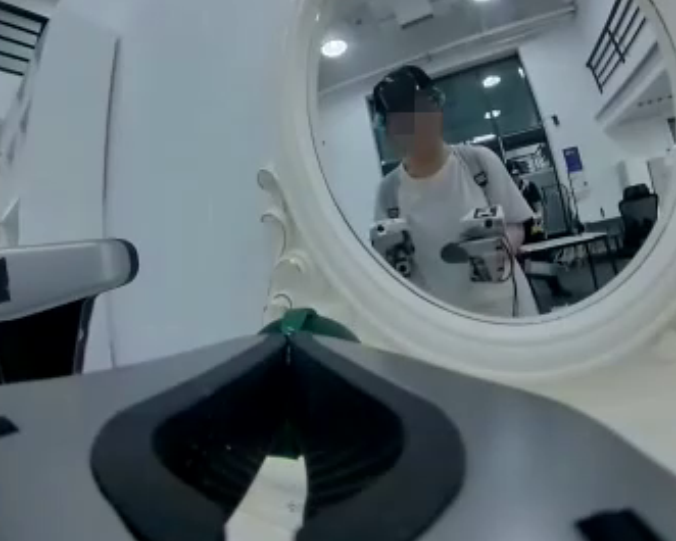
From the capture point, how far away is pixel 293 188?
1.256 ft

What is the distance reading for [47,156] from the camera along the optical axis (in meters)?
0.582

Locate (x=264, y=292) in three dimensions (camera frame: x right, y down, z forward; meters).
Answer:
(-0.108, 0.036, 0.459)

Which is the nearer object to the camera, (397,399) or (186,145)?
(397,399)

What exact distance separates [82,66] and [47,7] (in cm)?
342.9

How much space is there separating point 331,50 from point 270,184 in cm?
22.3

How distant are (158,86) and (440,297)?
0.757 meters

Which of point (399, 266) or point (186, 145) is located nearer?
point (399, 266)

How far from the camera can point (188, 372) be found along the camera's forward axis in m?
0.084

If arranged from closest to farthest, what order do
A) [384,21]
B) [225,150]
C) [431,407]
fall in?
1. [431,407]
2. [384,21]
3. [225,150]

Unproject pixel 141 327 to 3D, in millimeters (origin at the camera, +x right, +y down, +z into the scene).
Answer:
(-465, 162, 681)

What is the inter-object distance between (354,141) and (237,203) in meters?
0.215

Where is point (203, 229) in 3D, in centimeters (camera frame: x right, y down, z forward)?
(-24.5, -6.6, 52.7)

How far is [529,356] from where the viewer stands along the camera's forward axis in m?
0.286

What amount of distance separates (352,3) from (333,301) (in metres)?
0.426

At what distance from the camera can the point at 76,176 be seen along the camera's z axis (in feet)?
2.175

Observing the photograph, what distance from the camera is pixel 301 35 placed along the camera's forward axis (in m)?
0.353

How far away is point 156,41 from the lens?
581 mm

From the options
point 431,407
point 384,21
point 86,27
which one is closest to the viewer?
point 431,407

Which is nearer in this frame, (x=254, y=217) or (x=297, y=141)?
(x=297, y=141)

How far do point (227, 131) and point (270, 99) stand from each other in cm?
12.4

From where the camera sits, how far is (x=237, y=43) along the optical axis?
1.430 ft

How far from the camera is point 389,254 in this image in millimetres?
380
